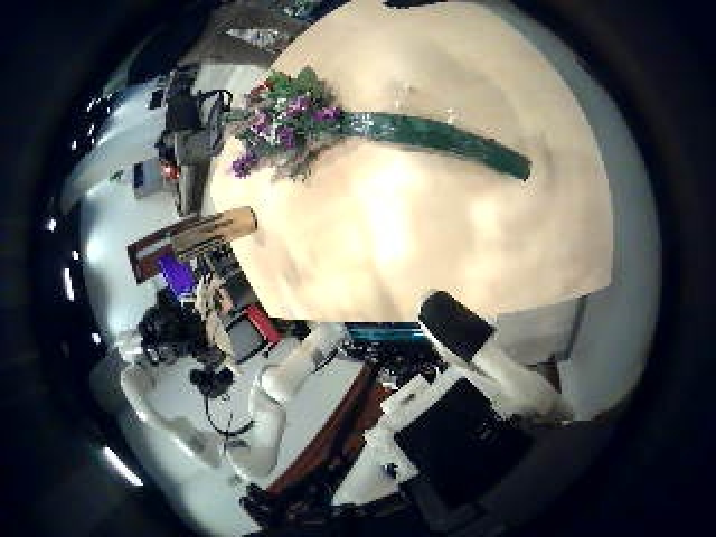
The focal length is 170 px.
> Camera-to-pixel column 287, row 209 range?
Close to 43.2 centimetres.
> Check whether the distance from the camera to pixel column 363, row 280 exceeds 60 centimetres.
No.
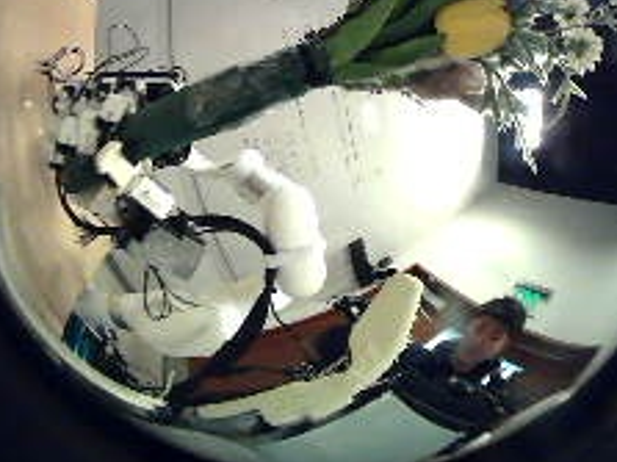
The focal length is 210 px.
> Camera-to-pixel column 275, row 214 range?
Close to 44.5 centimetres.
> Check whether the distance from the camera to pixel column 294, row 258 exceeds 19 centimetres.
Yes.
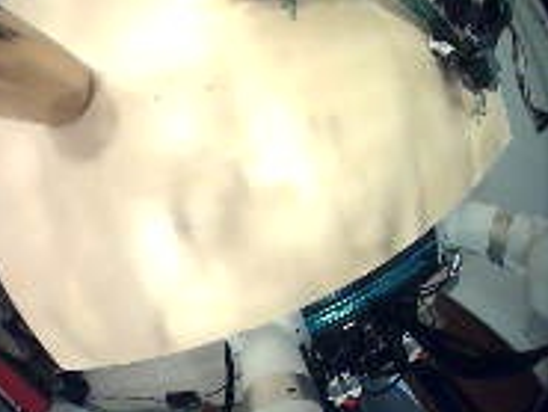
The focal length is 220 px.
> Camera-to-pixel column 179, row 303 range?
Close to 28.0 centimetres.
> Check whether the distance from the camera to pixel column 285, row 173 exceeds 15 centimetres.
Yes.
